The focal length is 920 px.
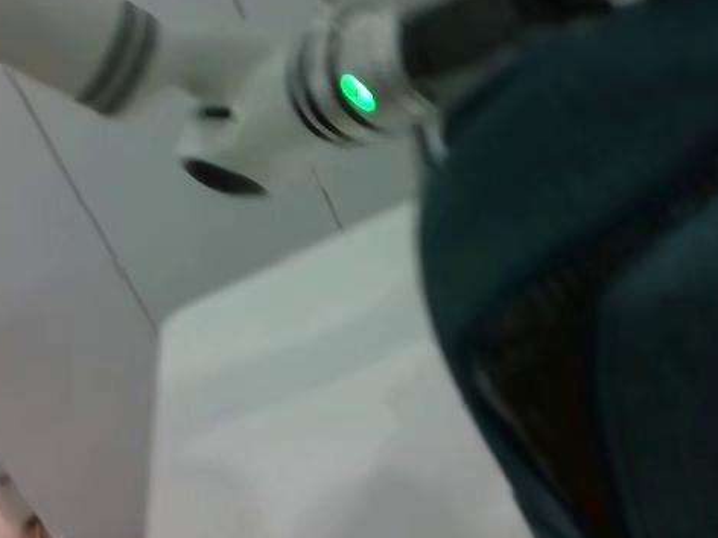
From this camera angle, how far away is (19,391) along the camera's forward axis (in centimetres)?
141.1

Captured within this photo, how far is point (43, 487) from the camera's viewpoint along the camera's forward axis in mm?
1474

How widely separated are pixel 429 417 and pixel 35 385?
42.49 inches

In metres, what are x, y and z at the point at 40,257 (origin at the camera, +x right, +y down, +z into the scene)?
(-0.465, -0.017, 1.335)

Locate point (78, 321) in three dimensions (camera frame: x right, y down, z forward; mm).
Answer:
(-421, 79, 1376)

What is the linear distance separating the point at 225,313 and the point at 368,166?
0.653m

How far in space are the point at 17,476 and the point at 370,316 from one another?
3.494 ft

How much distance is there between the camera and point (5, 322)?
136.6cm

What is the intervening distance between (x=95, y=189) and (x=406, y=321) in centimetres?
84.9

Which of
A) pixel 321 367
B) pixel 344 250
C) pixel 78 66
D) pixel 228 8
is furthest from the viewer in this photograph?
pixel 228 8

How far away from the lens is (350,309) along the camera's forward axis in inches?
24.88

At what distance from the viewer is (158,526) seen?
18.75 inches

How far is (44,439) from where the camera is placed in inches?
56.92

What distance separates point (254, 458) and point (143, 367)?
37.45 inches

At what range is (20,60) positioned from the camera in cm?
43.9

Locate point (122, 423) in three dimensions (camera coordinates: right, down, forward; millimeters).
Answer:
(-369, 241, 1441)

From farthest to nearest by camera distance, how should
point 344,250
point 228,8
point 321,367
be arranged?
point 228,8
point 344,250
point 321,367

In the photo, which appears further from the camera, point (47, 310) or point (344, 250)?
point (47, 310)

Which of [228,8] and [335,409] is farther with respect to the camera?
[228,8]

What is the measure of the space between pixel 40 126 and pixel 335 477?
0.971 metres

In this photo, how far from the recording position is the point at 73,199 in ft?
4.299

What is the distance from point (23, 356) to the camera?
138.8 centimetres

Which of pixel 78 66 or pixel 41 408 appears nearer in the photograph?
pixel 78 66
